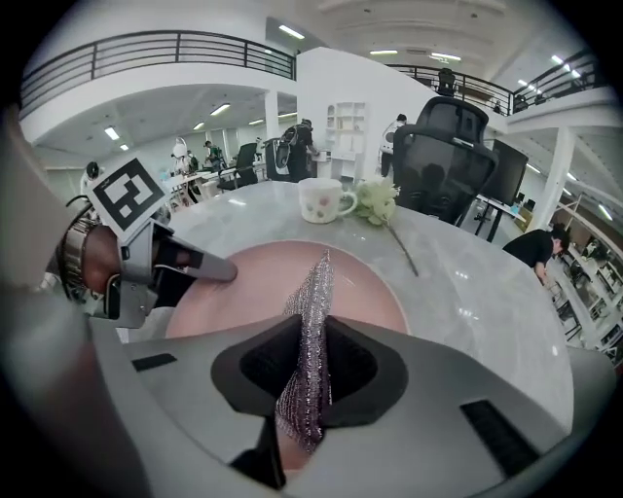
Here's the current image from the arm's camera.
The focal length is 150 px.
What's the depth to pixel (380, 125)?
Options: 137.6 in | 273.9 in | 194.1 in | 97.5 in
97.5 in
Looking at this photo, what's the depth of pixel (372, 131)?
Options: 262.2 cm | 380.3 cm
262.2 cm
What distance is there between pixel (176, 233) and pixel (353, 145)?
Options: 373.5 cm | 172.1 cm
373.5 cm
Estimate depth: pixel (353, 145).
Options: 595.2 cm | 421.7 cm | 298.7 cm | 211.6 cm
298.7 cm
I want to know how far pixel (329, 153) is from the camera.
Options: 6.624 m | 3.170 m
3.170 m
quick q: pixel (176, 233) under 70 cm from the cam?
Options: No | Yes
Yes
